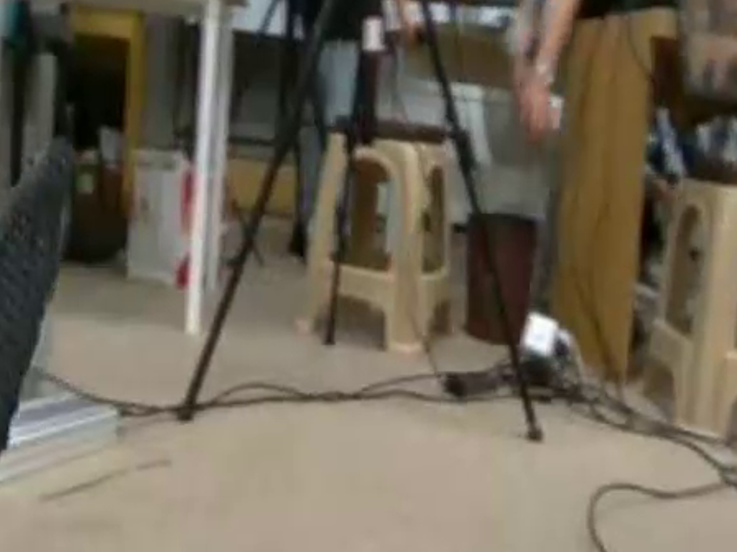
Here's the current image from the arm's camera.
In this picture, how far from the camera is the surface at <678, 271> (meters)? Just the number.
1.85

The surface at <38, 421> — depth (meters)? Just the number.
1.29

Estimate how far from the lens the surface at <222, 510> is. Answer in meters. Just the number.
1.19

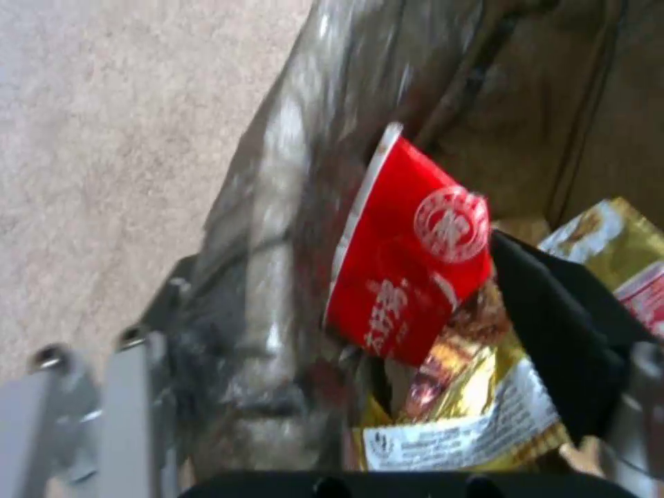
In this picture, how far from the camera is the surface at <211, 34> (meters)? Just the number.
0.39

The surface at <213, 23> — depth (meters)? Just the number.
0.39

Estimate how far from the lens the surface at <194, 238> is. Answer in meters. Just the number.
0.33

